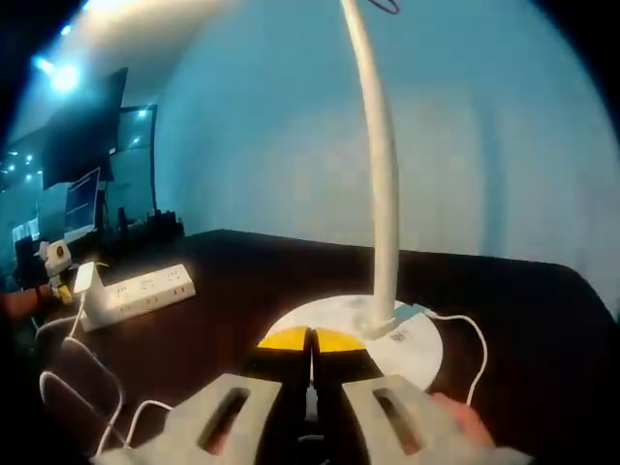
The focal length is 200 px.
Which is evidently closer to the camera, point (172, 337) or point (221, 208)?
point (172, 337)

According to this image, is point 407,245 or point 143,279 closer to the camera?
point 143,279

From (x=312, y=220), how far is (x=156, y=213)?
1.30m

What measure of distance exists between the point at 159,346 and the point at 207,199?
90.6 centimetres

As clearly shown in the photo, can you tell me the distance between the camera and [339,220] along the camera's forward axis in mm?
478

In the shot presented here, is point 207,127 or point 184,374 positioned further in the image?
point 207,127

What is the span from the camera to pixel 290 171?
0.54 metres

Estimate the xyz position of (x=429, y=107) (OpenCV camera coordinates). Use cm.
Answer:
(22.2, -24.1, 28.4)

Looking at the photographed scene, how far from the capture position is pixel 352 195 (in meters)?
0.44

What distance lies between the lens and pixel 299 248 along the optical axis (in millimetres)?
466

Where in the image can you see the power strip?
(136, 291)

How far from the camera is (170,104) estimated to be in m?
1.27

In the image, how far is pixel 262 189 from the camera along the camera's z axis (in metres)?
0.63

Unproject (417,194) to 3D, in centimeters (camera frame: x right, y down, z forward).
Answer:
(20.1, -7.7, 35.1)

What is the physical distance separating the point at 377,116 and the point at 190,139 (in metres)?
1.26

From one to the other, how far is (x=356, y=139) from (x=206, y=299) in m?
0.41

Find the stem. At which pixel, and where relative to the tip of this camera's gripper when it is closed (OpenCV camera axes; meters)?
(378, 174), offset (0.032, -0.095, -0.002)

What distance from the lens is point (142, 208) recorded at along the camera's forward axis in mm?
1985

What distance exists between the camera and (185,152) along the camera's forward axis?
106.7 cm
